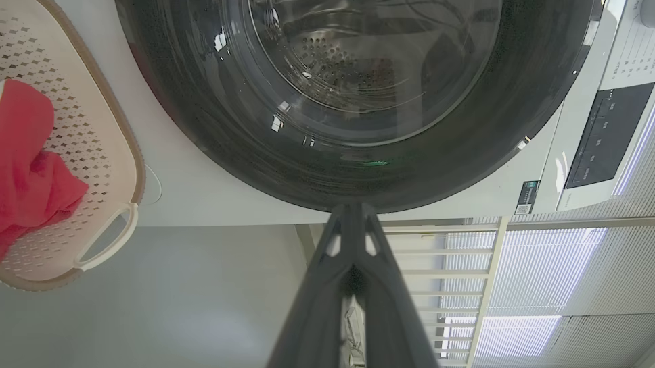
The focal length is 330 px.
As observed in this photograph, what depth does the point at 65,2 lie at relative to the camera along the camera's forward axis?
0.37m

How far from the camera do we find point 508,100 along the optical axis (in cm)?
34.3

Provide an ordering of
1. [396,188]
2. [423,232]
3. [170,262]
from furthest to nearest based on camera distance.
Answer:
1. [423,232]
2. [170,262]
3. [396,188]

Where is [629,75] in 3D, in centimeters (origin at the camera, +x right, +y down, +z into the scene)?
(33.5, -11.9, 32.6)

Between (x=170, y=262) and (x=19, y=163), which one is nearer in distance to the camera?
(x=19, y=163)

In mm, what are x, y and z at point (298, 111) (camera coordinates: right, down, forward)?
(-39, -99, 448)

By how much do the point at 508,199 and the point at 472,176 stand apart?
0.12m

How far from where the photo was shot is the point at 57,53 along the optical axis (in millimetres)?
391

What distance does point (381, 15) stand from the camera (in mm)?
376

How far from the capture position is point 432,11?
1.172ft

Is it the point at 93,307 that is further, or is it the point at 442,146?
the point at 93,307

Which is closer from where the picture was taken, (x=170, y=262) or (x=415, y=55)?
(x=415, y=55)

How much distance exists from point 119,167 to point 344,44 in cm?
35.3

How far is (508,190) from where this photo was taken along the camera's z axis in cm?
46.0

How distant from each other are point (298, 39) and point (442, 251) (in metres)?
1.47

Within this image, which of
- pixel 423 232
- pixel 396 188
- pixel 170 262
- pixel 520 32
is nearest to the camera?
pixel 520 32

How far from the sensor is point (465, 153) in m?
0.38

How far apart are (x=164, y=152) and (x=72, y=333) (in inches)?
12.42

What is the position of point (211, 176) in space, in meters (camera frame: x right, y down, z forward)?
(-0.174, -0.012, 0.509)

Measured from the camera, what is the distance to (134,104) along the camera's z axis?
447 mm

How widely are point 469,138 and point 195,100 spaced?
326 mm

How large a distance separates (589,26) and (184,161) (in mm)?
513

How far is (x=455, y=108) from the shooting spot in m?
0.38
